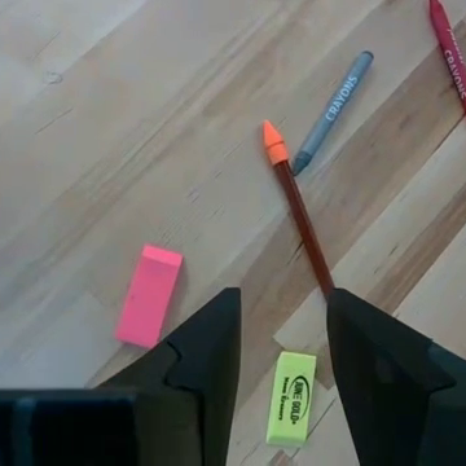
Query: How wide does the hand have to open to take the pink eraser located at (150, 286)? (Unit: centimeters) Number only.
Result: 2.1
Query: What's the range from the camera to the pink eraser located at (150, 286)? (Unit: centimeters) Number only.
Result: 21.5
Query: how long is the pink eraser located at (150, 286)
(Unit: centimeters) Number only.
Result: 4.9
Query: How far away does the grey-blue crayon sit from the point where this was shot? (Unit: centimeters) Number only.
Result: 23.8
